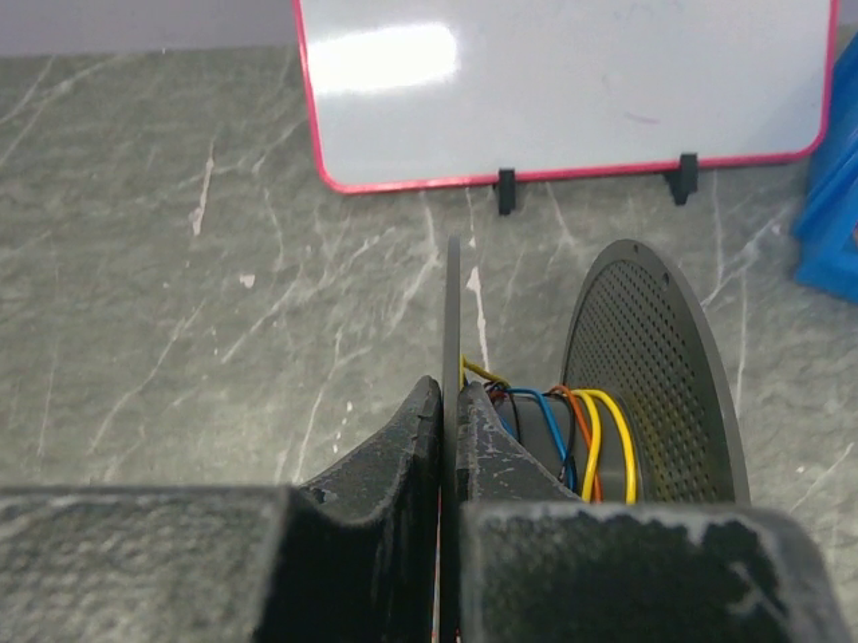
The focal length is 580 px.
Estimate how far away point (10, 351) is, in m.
0.42
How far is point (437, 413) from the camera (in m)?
0.12
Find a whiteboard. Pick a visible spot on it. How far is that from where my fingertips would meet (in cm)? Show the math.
Where the fingertips would meet: at (454, 393), depth ≈ 14.9 cm
Whiteboard: at (548, 87), depth ≈ 45.6 cm
Ahead = object depth - fingertip depth = 45.6 - 14.9 = 30.7 cm
Right of the fingertips ≈ 6.2 cm
Down from the fingertips ≈ -20.5 cm
Total distance = √(ahead² + right² + down²) = √(30.7² + 6.2² + (-20.5)²) = 37.4 cm
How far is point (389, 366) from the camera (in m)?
0.43
